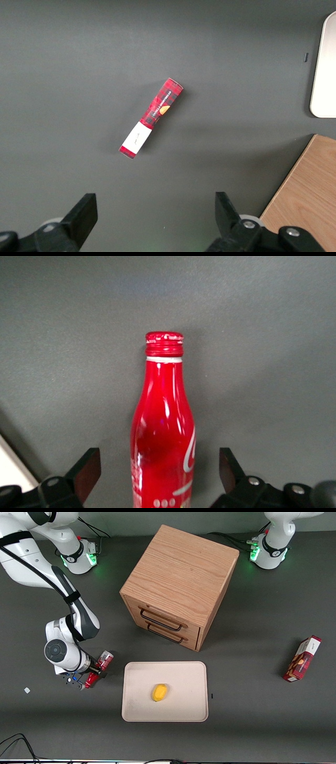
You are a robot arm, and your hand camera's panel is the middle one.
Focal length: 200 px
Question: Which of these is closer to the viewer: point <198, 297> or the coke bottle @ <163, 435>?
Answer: coke bottle @ <163, 435>

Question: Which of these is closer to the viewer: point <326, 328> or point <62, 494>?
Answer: point <62, 494>

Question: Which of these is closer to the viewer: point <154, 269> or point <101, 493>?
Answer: point <154, 269>

